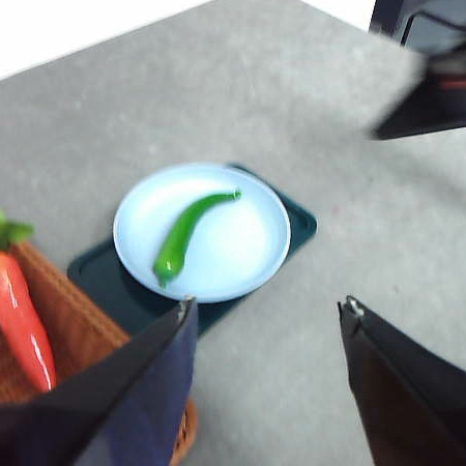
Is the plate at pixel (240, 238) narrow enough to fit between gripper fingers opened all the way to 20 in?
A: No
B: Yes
B

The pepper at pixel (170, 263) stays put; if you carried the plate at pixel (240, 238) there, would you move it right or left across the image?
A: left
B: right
A

